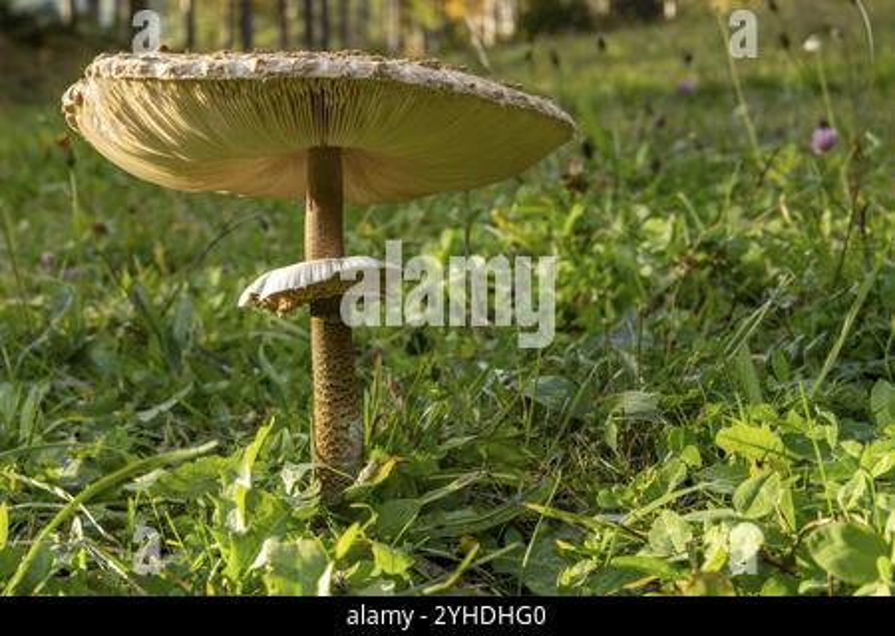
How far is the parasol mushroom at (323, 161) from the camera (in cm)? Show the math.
Edge pixels: (66, 122), (574, 122)
True size ≈ 18.3 cm
Size in pixels = 574 - 66 = 508 px
Focal length ≈ 1720 px
Depth = focal length * true size / size in pixels = 1720 * 18.3 / 508 = 62.0 cm
